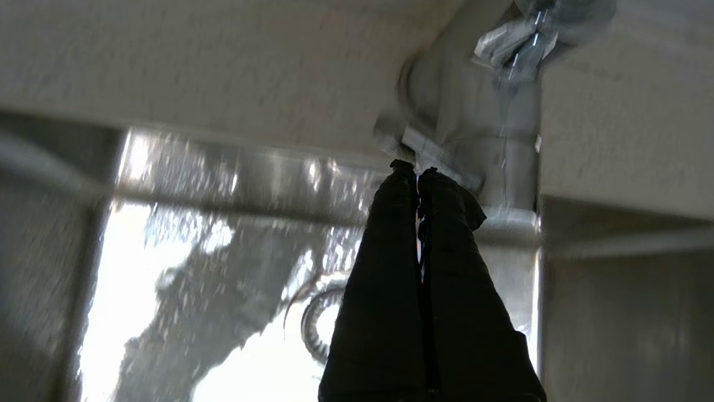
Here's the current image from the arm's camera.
Guess how far the spot at pixel (128, 305) is from the lens.

Roughly 36.0 cm

Tell me the distance between the camera and the spot at pixel (503, 88).

Roughly 16.2 cm

distance camera the spot at pixel (212, 111)

Roughly 20.7 cm

Where along the depth axis is the spot at pixel (162, 210), counting from the camera?

Roughly 38.7 cm

